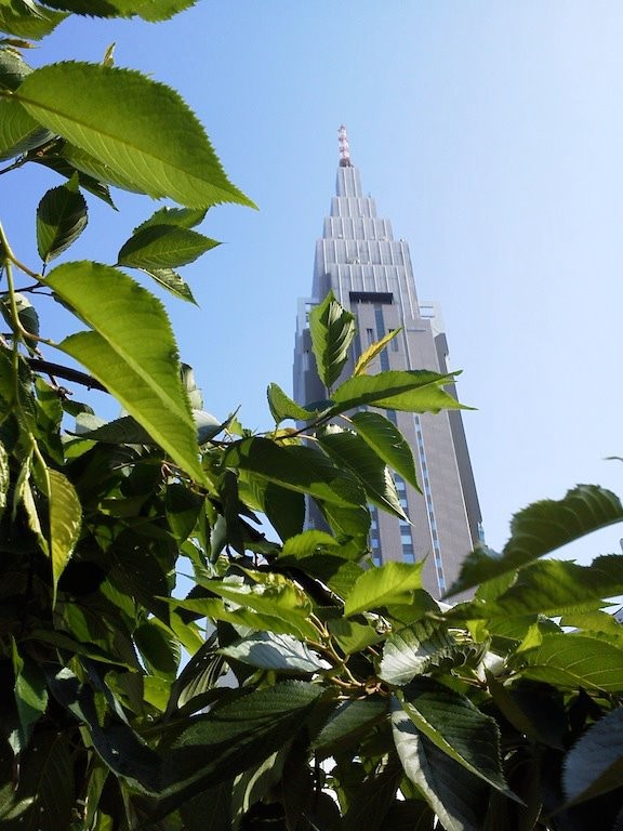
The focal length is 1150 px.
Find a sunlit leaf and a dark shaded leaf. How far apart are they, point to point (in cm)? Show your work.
Sunlit leaf: at (131, 130), depth ≈ 49.8 cm
Dark shaded leaf: at (233, 740), depth ≈ 54.5 cm
Difference in the image plane ≈ 28.0 cm
Depth difference = 54.5 - 49.8 = 4.7 cm
Total distance = √(difference in the image plane² + depth difference²) = √(28.0² + 4.7²) = 28.4 cm
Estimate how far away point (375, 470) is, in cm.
75.3
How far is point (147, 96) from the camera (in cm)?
49.0
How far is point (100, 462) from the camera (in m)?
0.717
